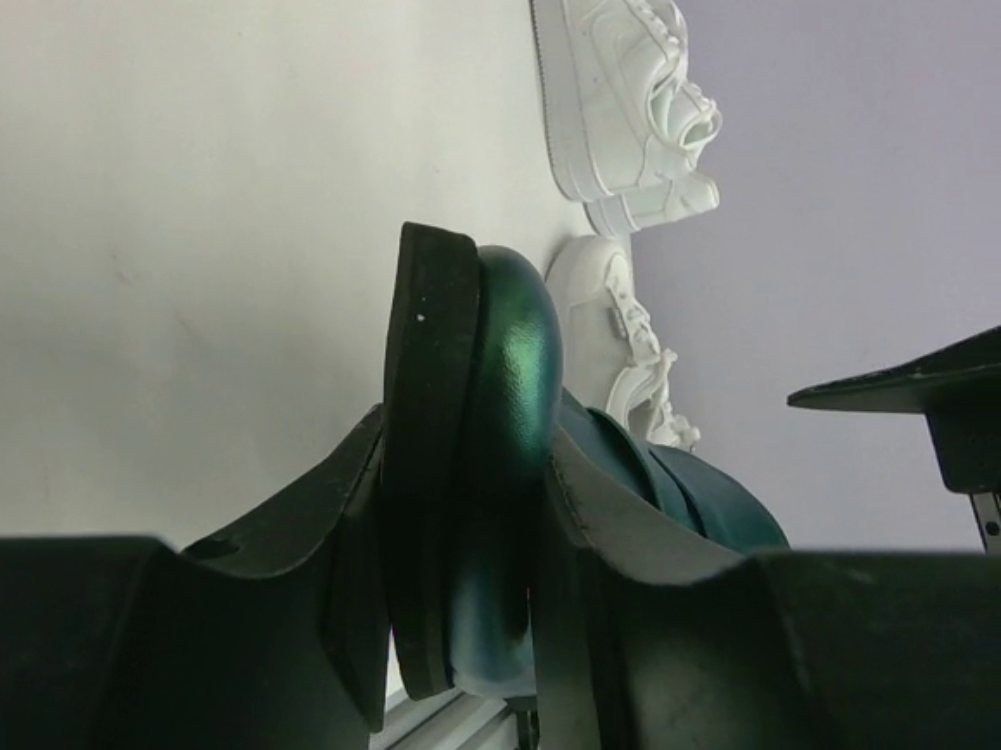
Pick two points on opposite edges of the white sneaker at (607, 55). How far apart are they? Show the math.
Real size ≈ 12.2 cm
Endpoints: (540, 63), (686, 47)
Size in pixels = √((686 - 540)² + (63 - 47)²) = 147 px
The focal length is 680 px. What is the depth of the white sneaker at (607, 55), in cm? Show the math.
Distance = focal length · real size / size in pixels = 680 · 12.2 / 147 = 56.4 cm
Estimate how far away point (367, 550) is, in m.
0.082
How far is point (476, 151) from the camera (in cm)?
47.1
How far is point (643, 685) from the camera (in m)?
0.051
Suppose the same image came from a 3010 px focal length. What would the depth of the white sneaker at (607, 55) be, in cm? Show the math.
Distance = focal length · real size / size in pixels = 3010 · 12.2 / 147 = 249.8 cm
